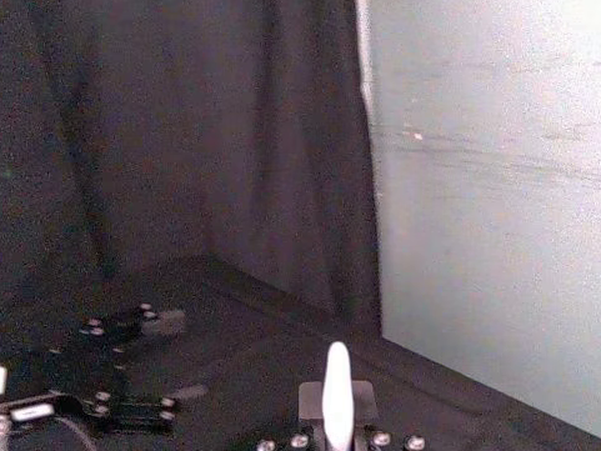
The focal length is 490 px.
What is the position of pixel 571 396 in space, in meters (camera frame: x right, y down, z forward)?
(0.407, 0.257, 0.739)

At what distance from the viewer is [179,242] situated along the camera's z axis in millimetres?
868

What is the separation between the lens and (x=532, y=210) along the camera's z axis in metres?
0.705

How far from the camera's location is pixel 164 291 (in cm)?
74.7

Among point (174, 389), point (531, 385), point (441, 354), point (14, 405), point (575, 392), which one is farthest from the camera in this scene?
point (441, 354)

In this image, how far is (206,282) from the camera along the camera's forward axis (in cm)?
76.2

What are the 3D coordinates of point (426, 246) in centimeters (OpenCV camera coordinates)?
(22.3, 3.7, 86.9)

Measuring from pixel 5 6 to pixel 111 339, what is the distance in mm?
508

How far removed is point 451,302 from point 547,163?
11.88 inches

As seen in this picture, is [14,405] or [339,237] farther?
[339,237]

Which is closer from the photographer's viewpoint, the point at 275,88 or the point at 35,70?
the point at 35,70

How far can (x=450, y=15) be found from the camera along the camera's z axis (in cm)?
71.7

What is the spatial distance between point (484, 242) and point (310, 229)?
0.311 meters

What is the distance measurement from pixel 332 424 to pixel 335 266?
80.9cm

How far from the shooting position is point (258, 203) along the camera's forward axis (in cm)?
88.7

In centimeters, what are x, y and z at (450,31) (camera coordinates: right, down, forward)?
(22.4, -29.0, 72.4)

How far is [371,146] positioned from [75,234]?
0.516 meters

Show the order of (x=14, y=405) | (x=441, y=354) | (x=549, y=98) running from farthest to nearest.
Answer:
(x=441, y=354) → (x=549, y=98) → (x=14, y=405)

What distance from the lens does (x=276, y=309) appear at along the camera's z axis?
660 millimetres

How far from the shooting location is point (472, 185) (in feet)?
2.517

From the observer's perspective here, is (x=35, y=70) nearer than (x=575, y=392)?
Yes

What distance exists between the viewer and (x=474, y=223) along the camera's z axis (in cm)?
78.4

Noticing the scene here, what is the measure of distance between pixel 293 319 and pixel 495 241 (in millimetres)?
353
